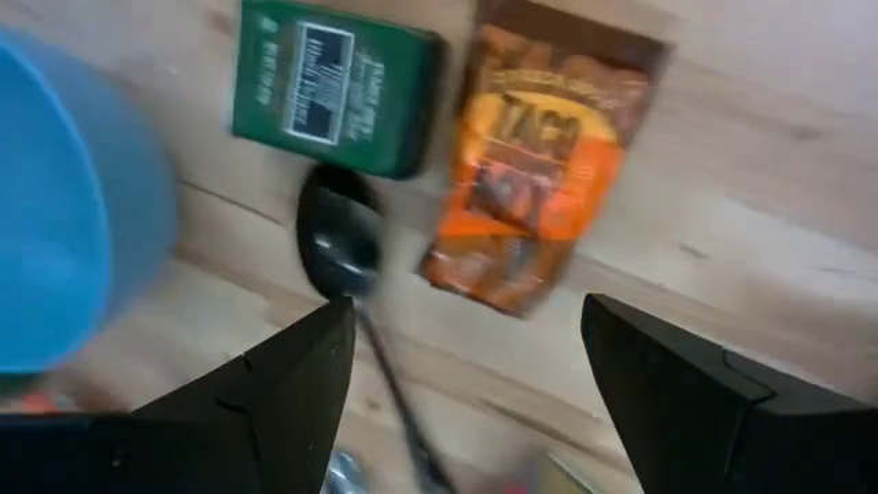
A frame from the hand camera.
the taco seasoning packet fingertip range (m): 0.088
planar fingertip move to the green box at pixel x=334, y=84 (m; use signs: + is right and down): -0.051, -0.053
